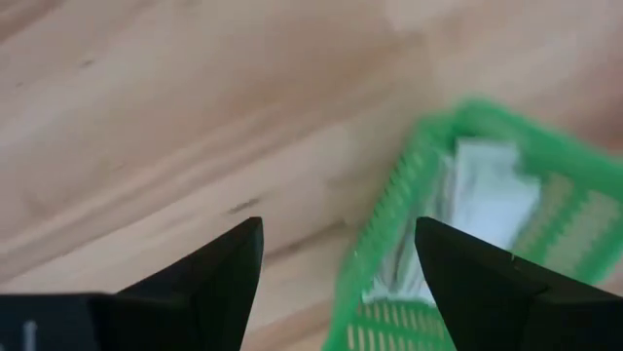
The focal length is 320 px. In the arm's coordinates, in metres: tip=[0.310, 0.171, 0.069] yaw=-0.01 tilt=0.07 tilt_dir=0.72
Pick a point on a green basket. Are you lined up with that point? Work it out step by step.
Green basket: pixel (569, 239)
Where the gripper would land: (325, 169)
Gap right in the picture ~ 0.129 m
Gap up in the picture ~ -0.031 m
Picture right, in the arm's axes = (cos(yaw), sin(yaw)) = (cos(-0.01), sin(-0.01)) = (1.000, -0.010)
Picture up, in the arm's axes = (-sin(yaw), cos(yaw)) = (0.010, 1.000)
Move = gap right * picture right + gap up * picture up = 0.129 * (1.000, -0.010) + (-0.031) * (0.010, 1.000) = (0.129, -0.032) m
Target = tip + move = (0.310, 0.171) + (0.129, -0.032) = (0.439, 0.139) m
Distance to move = sqrt(0.129**2 + (-0.032)**2) = 0.133 m
Lined up (within 0.02 m)? 0.133 >= 0.02, so no
